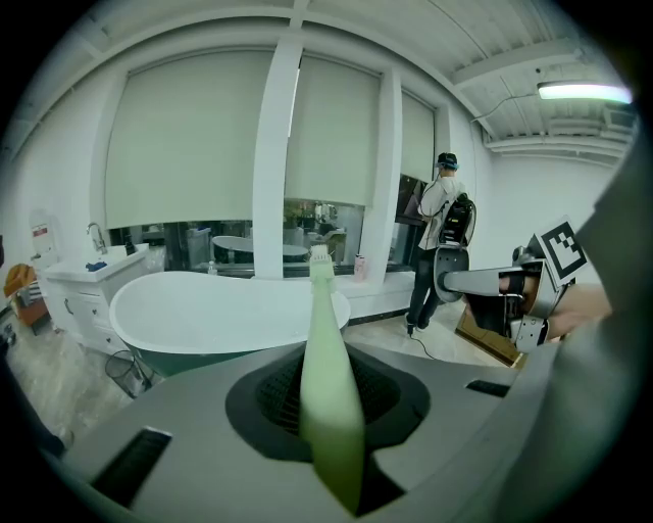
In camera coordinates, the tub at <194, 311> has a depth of 78.3 cm.
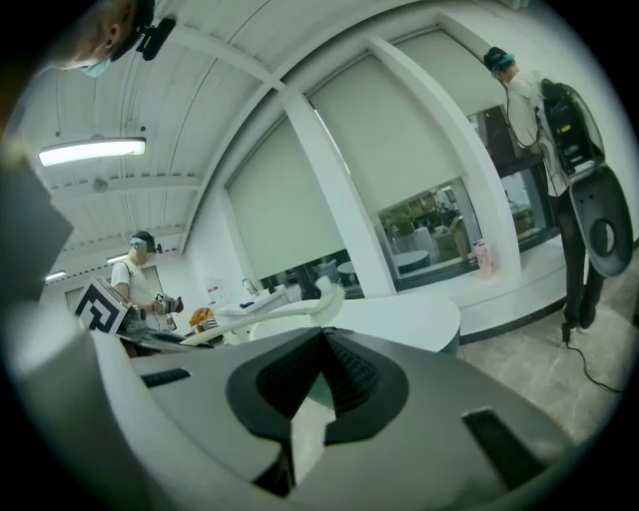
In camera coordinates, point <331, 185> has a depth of 106.0 cm.
